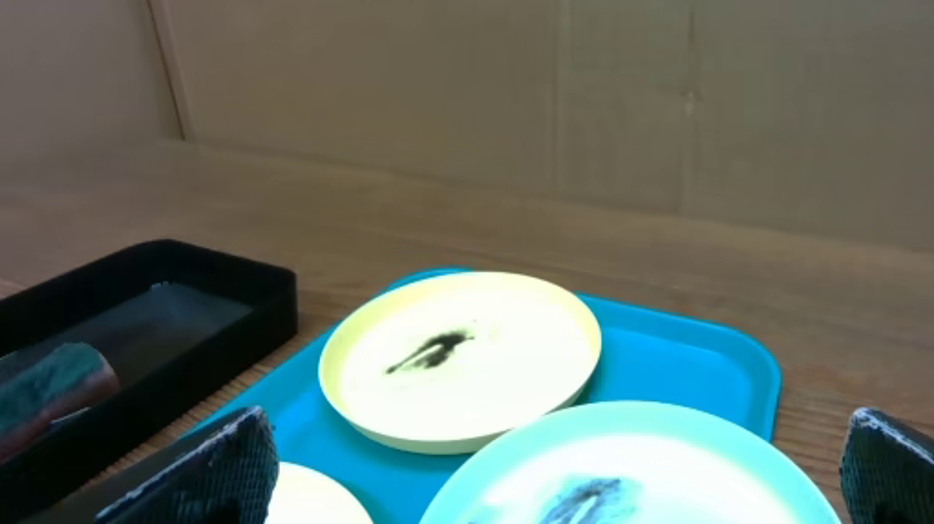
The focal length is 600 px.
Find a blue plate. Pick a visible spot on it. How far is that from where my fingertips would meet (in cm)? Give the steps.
Where the fingertips would meet: at (554, 440), depth: about 9.5 cm
Blue plate: at (615, 490), depth: about 29.5 cm
Ahead = object depth - fingertip depth = 29.5 - 9.5 = 20.0 cm
Right of the fingertips: about 3.0 cm
Down from the fingertips: about 9.9 cm
Distance = sqrt(ahead^2 + right^2 + down^2) = sqrt(20.0^2 + 3.0^2 + 9.9^2) = 22.5 cm
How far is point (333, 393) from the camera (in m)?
0.361
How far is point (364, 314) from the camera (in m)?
0.430
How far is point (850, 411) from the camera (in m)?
0.358
